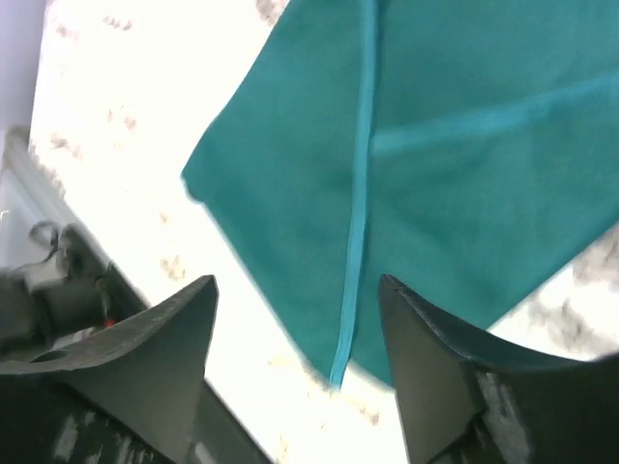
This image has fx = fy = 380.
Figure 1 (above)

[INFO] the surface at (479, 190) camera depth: 19.6cm
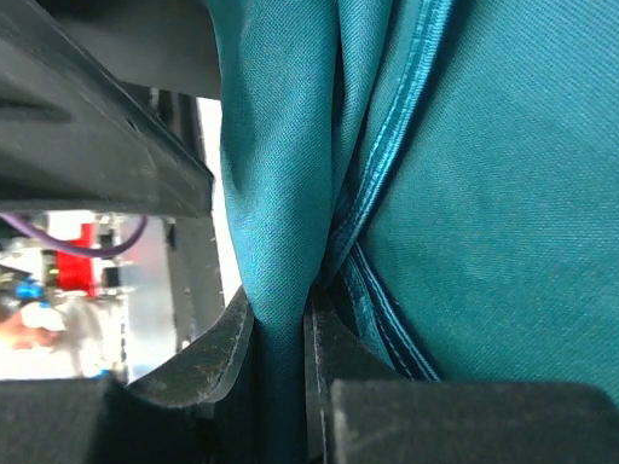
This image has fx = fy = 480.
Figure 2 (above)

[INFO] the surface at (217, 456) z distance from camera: 6.4cm
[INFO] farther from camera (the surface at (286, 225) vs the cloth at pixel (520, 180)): the surface at (286, 225)
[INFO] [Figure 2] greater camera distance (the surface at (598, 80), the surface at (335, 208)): the surface at (335, 208)
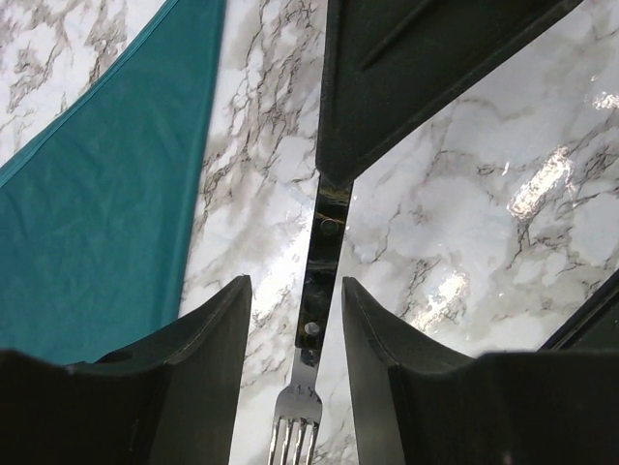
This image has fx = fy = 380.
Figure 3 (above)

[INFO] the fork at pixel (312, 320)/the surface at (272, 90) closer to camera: the fork at pixel (312, 320)
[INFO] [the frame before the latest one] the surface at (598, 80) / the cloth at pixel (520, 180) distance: 1.9cm
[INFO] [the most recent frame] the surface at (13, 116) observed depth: 39.0cm
